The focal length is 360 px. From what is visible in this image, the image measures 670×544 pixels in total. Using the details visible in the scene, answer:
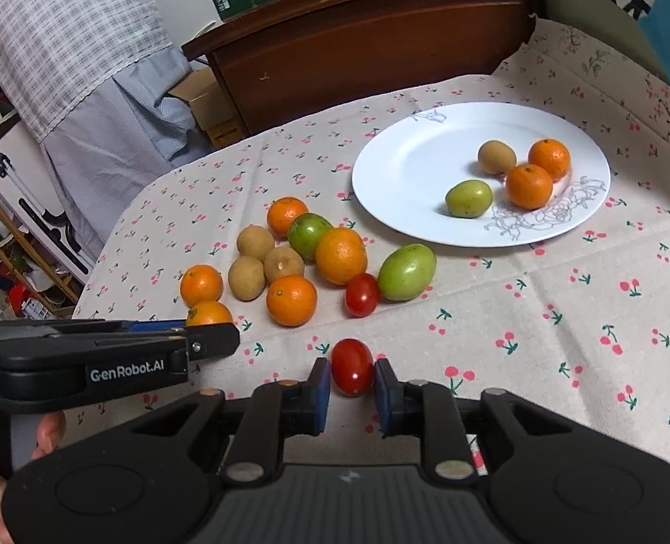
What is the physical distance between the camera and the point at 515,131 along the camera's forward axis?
27.3cm

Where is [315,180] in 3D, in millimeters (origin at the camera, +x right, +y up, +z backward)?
(-18, 84, -319)

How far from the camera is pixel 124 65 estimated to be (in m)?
0.508

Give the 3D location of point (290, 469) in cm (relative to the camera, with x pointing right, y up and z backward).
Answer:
(-0.8, -3.5, -5.7)

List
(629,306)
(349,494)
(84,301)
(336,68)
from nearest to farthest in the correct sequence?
(349,494)
(629,306)
(84,301)
(336,68)

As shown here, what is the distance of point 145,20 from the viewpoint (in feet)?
1.700

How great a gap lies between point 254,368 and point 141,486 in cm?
15.2

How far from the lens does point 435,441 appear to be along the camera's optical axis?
0.217 feet

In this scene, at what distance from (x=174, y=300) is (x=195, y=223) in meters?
0.104

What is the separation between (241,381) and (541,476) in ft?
0.568

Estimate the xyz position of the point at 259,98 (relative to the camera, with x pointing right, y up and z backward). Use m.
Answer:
(-0.111, 0.251, -0.464)

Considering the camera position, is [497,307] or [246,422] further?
[497,307]

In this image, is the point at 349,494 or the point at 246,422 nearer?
the point at 349,494

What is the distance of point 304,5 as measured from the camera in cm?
34.4

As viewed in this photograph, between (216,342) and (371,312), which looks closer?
(216,342)

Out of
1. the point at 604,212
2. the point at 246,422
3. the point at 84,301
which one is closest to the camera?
the point at 246,422

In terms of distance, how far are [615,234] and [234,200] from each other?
32.7 cm

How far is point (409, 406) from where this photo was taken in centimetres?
9.6

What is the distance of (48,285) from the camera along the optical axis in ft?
2.575

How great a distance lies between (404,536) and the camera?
0.040 meters

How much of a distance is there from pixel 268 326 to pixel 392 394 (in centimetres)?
12.6

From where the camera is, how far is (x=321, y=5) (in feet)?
1.125

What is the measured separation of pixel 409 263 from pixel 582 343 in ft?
0.327
